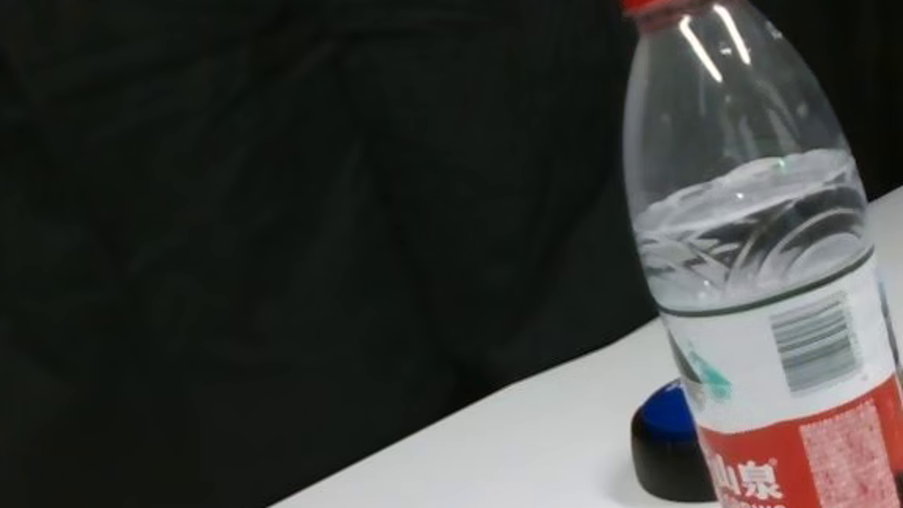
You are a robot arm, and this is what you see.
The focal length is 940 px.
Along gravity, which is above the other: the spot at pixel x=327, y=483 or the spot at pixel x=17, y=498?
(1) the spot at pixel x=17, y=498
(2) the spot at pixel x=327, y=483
(1)
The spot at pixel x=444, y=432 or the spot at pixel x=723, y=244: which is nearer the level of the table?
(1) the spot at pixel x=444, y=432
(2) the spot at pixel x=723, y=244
(1)
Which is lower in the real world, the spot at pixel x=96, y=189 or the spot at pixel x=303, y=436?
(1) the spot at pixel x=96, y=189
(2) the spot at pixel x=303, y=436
(2)
